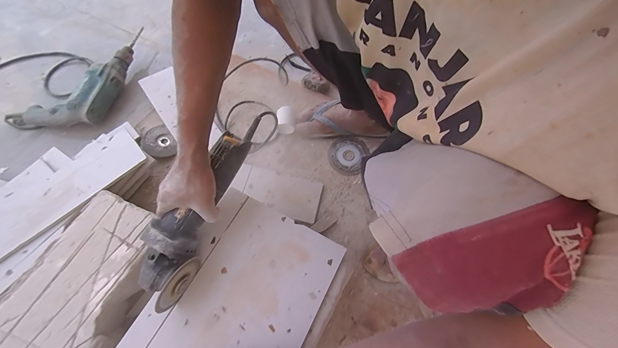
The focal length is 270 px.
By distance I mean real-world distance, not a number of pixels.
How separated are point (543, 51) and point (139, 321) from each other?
55.4cm

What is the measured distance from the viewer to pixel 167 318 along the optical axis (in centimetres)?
41.6

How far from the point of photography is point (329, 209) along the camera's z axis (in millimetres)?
605

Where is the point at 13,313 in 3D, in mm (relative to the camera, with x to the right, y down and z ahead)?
(-469, 220, 428)

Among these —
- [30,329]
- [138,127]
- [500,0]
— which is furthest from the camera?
[138,127]

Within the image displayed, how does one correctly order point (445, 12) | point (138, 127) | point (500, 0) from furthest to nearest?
point (138, 127)
point (445, 12)
point (500, 0)

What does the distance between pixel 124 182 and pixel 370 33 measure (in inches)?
22.69

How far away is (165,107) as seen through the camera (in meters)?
0.703

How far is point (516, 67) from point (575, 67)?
0.025 m

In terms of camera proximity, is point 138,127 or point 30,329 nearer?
point 30,329

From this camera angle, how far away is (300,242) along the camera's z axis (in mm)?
464

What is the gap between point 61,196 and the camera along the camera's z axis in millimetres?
527

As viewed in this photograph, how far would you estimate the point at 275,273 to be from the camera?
442mm

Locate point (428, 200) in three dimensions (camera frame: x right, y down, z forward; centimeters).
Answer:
(7.4, 1.6, 16.7)

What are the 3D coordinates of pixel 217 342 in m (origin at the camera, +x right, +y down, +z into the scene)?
(-0.137, 0.251, 0.403)

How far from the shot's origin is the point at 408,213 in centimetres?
17.1

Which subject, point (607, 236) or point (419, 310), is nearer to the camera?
point (607, 236)

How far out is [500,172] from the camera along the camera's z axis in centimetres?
16.0

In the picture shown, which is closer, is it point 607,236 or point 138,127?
point 607,236

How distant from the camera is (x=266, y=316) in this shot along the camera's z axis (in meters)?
0.419

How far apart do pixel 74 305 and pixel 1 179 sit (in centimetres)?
43.7

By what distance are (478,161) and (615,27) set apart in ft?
0.268

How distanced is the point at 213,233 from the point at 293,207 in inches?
7.17
